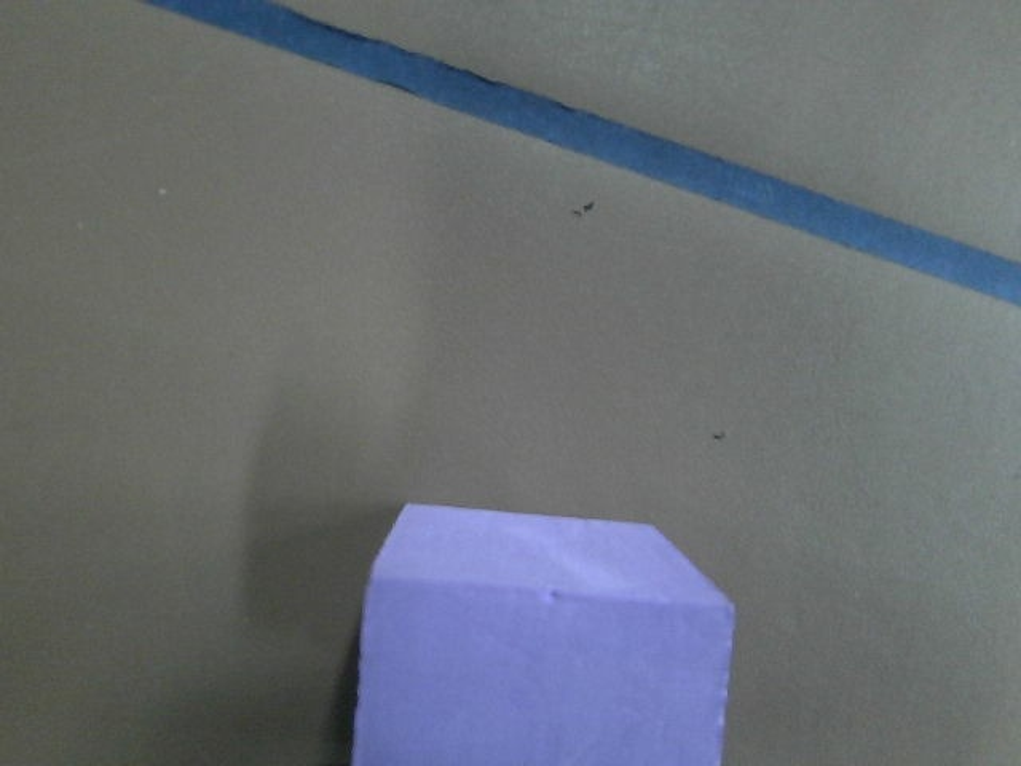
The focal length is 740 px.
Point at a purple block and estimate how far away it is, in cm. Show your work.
Pixel: (530, 639)
Endpoints: (363, 633), (727, 656)
Size in pixels = √((727 - 363)² + (656 - 633)²) = 365 px
Actual size ≈ 5.9 cm
Depth = focal length × actual size / size in pixels = 740 × 5.9 / 365 = 12.0 cm
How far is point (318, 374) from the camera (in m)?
0.176
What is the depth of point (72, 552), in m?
0.174
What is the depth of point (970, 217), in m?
0.183
